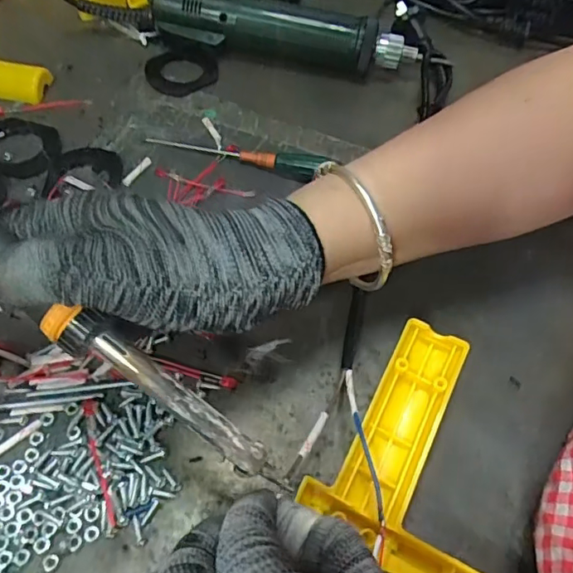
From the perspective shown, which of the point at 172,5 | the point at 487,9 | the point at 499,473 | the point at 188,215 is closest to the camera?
the point at 188,215

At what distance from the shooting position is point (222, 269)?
21.1cm

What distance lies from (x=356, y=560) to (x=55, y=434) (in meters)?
0.169

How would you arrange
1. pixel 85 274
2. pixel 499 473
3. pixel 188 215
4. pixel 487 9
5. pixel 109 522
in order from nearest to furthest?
pixel 85 274, pixel 188 215, pixel 109 522, pixel 499 473, pixel 487 9

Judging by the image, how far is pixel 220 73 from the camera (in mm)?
440

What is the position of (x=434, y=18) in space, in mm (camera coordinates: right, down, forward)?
(138, -251, 494)

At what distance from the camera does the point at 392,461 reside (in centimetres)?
25.5

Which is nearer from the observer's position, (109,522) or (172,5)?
(109,522)

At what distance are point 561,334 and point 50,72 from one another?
16.47 inches

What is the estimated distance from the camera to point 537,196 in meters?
0.278

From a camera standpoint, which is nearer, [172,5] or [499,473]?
[499,473]

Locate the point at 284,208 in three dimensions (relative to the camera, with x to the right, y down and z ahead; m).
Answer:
(-0.001, -0.034, 0.231)

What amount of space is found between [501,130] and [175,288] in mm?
178

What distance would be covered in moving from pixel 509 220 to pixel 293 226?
0.426 feet

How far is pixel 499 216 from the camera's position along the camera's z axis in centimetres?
27.7

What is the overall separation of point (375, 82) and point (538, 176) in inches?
8.68

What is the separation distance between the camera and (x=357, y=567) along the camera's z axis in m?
0.179

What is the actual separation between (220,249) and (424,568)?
17.3cm

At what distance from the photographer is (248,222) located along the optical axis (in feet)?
0.750

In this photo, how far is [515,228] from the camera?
29.0 cm

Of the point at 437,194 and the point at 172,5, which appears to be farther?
the point at 172,5

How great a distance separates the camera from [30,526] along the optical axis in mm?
245

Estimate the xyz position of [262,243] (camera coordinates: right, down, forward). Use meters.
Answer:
(-0.010, -0.018, 0.223)
